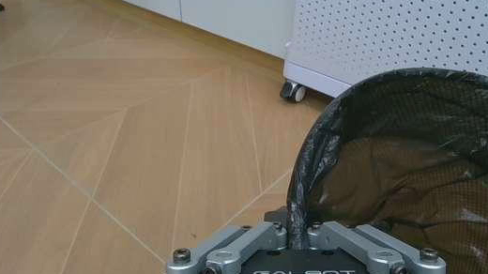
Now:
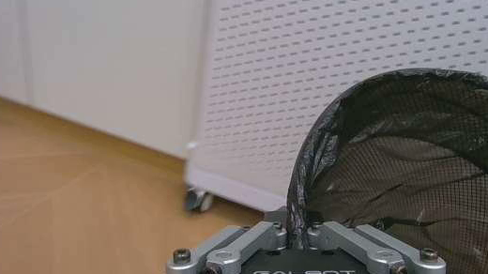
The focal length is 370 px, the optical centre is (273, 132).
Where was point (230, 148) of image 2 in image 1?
[314, 44]
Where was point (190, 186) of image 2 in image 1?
[286, 79]
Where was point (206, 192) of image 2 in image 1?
[300, 84]
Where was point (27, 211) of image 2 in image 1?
[174, 90]
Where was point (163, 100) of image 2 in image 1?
[268, 9]
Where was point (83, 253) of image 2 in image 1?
[205, 117]
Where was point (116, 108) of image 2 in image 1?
[236, 18]
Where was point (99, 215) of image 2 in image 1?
[219, 97]
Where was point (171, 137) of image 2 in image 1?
[274, 40]
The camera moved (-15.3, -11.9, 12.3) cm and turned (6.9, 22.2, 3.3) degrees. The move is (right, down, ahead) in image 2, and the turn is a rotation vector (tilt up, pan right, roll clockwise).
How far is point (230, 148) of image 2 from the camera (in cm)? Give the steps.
Same point in image 1: (314, 44)
Lens distortion: small
With the camera's turn undone = (314, 44) rotated by (-6.9, -22.2, -3.3) degrees = (164, 90)
Shift in x = 164 − 230 = -66 px
Pixels from centre = 164 − 273 = -109 px
Depth = (focal length × move right − pixels from centre × move ahead) / shift = (370 × (-15.3) − (-109) × 12.3) / (-66) = (-5661 − (-1340.7)) / (-66) = -4320.3 / (-66) = 65.5 cm
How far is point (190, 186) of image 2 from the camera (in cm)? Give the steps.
Same point in image 1: (286, 79)
Lens distortion: small
With the camera's turn undone = (286, 79) rotated by (-6.9, -22.2, -3.3) degrees = (135, 126)
Shift in y = 126 − 186 = -60 px
Pixels from centre = 126 − 132 = -6 px
Depth = (focal length × move down − pixels from centre × move ahead) / shift = (370 × (-11.9) − (-6) × 12.3) / (-60) = (-4403 − (-73.8)) / (-60) = -4329.2 / (-60) = 72.2 cm
